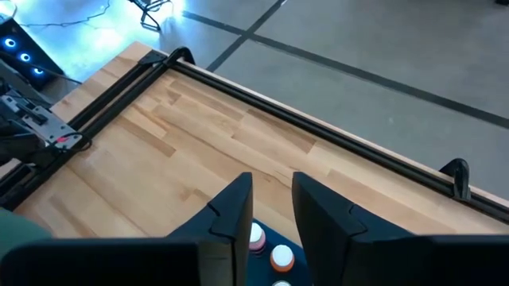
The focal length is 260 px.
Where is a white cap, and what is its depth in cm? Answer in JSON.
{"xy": [281, 254], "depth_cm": 34.6}
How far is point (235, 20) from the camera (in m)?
2.307
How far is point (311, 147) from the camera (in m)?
0.542
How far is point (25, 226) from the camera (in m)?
0.435
